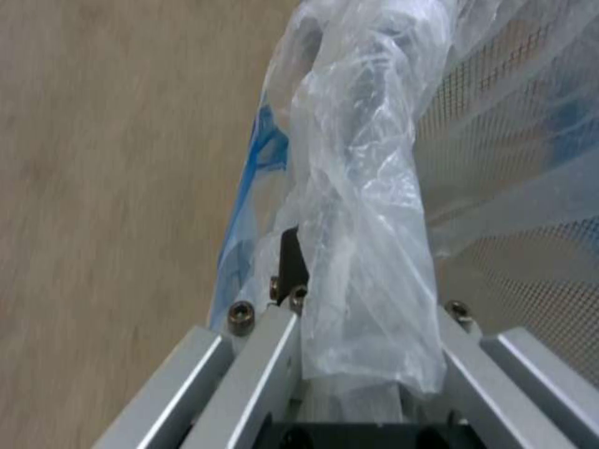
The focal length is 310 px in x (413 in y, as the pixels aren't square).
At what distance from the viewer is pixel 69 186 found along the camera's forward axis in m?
0.47

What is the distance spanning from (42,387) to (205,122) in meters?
0.38

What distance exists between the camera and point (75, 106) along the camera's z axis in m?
0.49

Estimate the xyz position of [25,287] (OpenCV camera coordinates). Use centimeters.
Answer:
(-39.5, 6.6, 43.1)

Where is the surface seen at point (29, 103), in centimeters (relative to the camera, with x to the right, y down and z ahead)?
(-43.5, -14.8, 48.1)

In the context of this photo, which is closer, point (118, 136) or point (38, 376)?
point (38, 376)

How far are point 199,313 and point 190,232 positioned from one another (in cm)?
9.9

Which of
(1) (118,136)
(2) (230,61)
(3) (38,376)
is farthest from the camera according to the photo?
(2) (230,61)

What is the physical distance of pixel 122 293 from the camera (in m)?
0.45

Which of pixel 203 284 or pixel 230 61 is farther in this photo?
pixel 230 61

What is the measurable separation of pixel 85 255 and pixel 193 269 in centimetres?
15.9

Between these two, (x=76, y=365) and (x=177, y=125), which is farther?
(x=177, y=125)

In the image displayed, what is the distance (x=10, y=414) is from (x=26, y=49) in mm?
426

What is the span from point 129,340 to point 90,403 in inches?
3.08

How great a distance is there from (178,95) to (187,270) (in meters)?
0.23

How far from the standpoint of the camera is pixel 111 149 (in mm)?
490

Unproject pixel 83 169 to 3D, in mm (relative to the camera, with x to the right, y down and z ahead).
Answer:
(-343, -68, 476)

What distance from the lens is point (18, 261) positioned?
0.44m

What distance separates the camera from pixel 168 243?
480 millimetres

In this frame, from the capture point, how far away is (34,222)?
44.9 centimetres

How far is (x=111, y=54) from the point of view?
52.1 centimetres

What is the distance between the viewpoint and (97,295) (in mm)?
447

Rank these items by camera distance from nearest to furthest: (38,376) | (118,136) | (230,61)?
1. (38,376)
2. (118,136)
3. (230,61)
